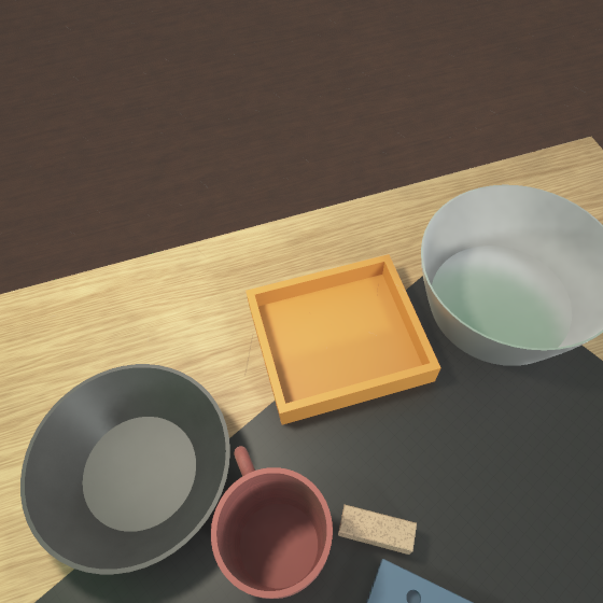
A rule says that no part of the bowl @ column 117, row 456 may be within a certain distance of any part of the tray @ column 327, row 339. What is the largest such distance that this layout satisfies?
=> 0.045 metres.
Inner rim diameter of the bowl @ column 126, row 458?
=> 0.151 metres.
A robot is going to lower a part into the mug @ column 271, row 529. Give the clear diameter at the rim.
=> 0.072 metres.
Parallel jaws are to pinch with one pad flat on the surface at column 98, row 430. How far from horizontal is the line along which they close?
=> 41°.
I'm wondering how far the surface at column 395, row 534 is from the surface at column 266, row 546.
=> 0.098 metres.
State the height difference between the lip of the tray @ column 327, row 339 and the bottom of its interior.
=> 0.022 metres.
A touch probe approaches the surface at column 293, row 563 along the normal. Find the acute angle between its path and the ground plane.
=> 90°.
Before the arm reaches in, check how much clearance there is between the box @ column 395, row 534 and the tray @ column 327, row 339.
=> 0.080 metres.
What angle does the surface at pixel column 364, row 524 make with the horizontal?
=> 0°.
